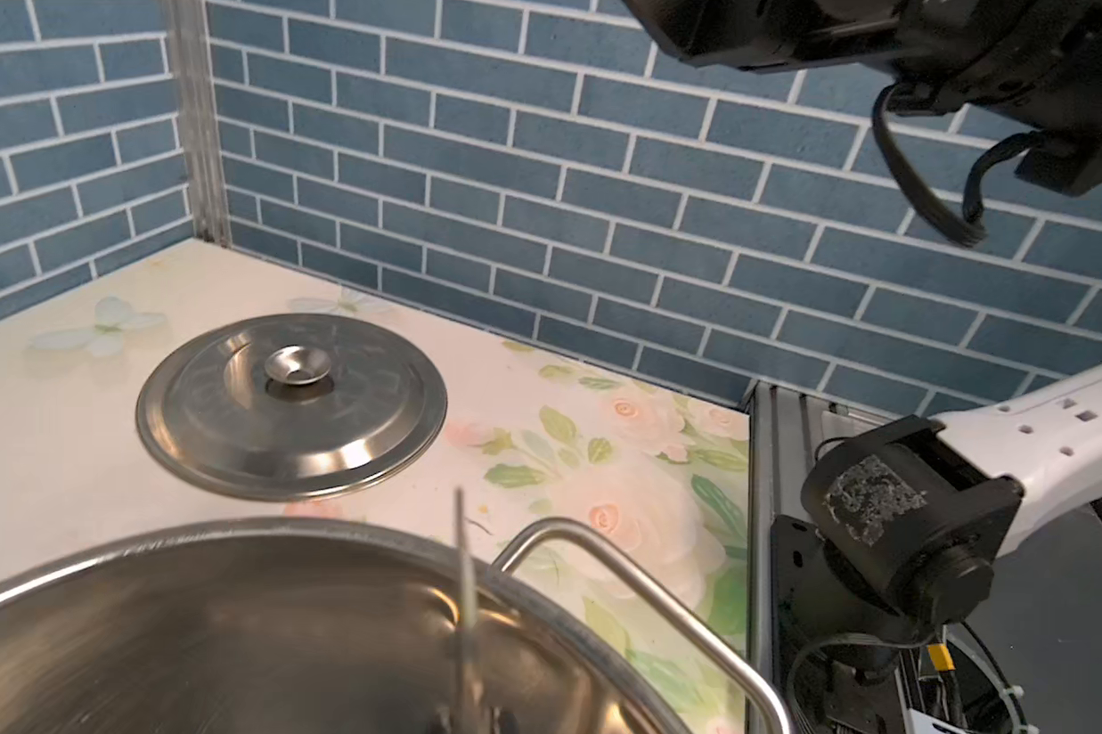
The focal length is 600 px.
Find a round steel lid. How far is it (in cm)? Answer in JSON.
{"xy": [283, 411], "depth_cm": 48.8}
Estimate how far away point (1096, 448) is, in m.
0.300
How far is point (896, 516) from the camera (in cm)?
30.5
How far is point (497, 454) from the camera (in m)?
0.499
